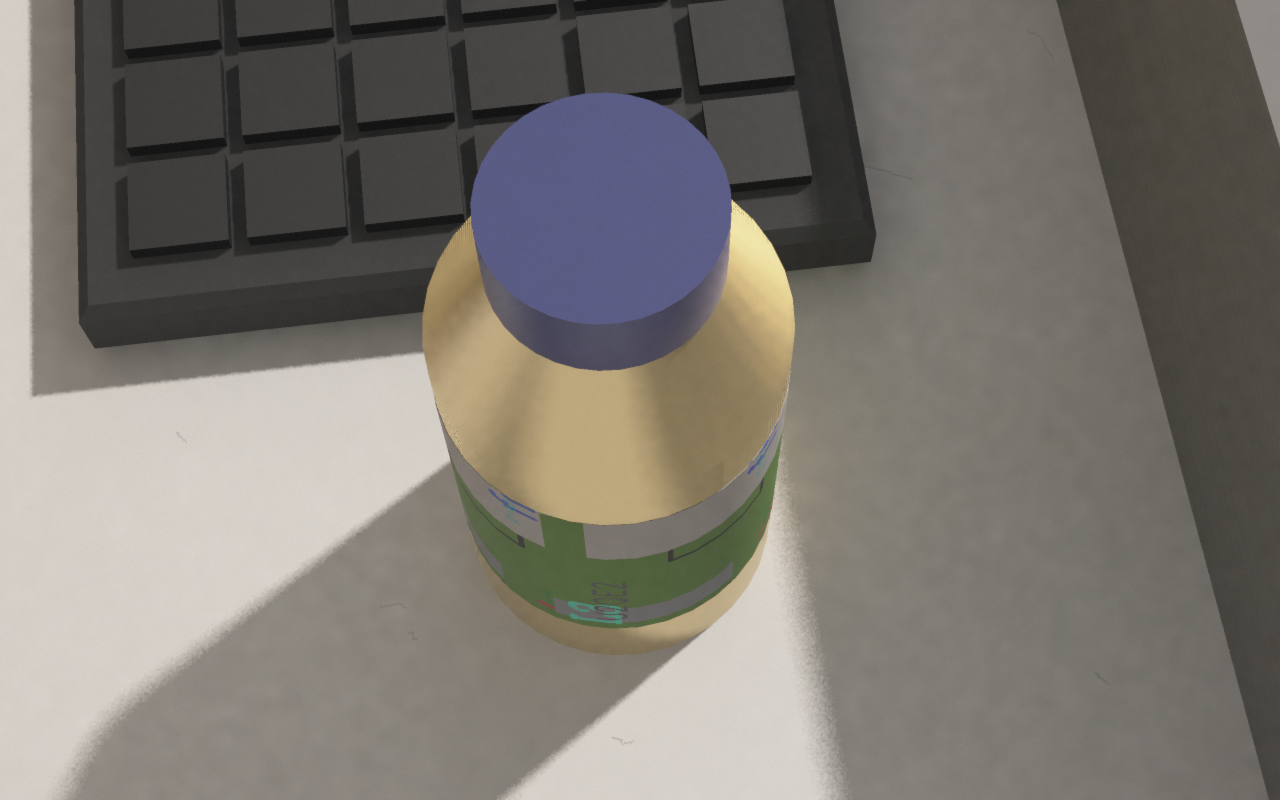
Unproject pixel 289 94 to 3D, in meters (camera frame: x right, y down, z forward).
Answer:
(-0.058, -0.051, 0.344)

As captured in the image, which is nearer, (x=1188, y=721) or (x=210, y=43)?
(x=1188, y=721)

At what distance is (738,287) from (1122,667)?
10.9 cm

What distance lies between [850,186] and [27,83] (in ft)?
0.480

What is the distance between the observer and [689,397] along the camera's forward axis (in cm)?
25.1

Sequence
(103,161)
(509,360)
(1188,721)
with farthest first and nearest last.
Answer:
(103,161), (1188,721), (509,360)

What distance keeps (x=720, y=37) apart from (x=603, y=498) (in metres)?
0.117

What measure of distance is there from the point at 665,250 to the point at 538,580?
0.077m

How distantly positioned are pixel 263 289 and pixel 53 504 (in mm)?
49

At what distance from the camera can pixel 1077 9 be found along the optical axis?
35.7 cm

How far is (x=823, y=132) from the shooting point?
1.127 feet

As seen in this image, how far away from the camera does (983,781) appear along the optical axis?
0.315m

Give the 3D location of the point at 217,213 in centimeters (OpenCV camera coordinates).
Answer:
(-6.8, -3.0, 33.6)

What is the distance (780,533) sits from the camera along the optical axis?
331 millimetres

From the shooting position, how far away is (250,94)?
344 mm

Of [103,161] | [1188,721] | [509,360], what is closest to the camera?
[509,360]

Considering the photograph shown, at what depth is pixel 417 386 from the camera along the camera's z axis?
1.122 feet

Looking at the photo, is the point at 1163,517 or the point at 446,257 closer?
the point at 446,257

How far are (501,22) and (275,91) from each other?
0.040 m

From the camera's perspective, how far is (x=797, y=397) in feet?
1.116

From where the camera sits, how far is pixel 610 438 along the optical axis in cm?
25.1

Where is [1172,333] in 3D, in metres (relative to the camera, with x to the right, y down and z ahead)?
(0.085, -0.011, 0.329)
